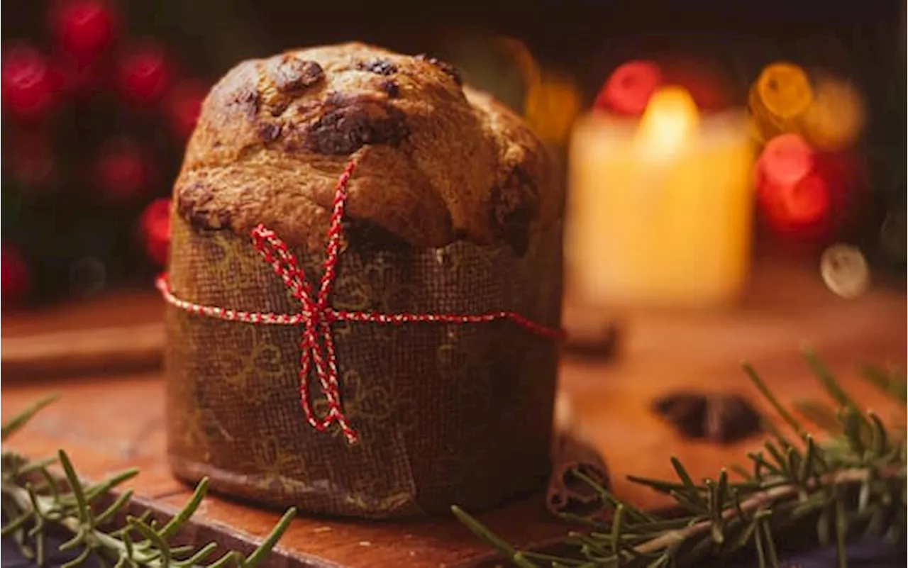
A gripper closing on the baked bread loaf @ [394, 258] needs an opening of about four inches.
From the viewpoint of this photo, the patterned fabric wrap @ [386, 377] is twenty-three inches away.
The real width of the lit candle @ [660, 205] is roughly three inches.
The patterned fabric wrap @ [386, 377] is approximately four inches in width.
